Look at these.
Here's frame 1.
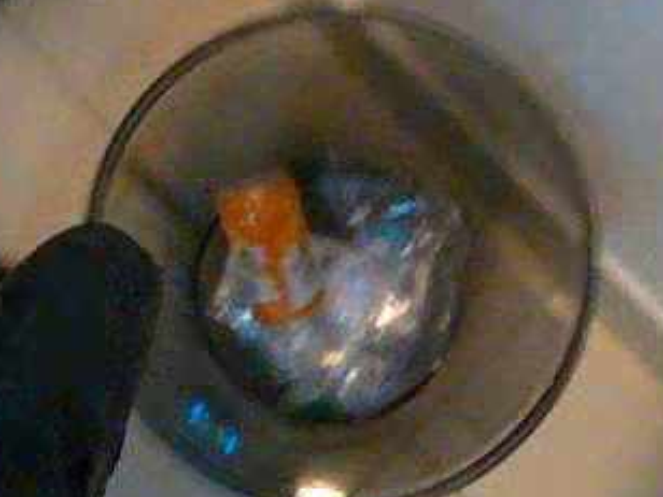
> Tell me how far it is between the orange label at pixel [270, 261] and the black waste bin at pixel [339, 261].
4.6 centimetres
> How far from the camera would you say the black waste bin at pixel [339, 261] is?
58.8 centimetres
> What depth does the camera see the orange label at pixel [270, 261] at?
58.7 centimetres
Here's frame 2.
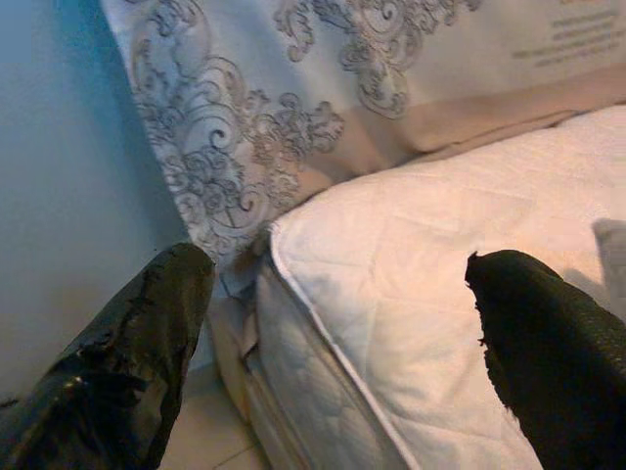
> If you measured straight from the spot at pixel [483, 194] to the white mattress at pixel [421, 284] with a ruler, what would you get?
20.1 centimetres
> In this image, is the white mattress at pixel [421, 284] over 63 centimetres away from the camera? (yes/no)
No
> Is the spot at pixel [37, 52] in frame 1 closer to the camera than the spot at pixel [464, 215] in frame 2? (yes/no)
No
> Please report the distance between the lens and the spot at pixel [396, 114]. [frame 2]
56.5 centimetres
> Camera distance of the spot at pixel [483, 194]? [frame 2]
53.7 centimetres
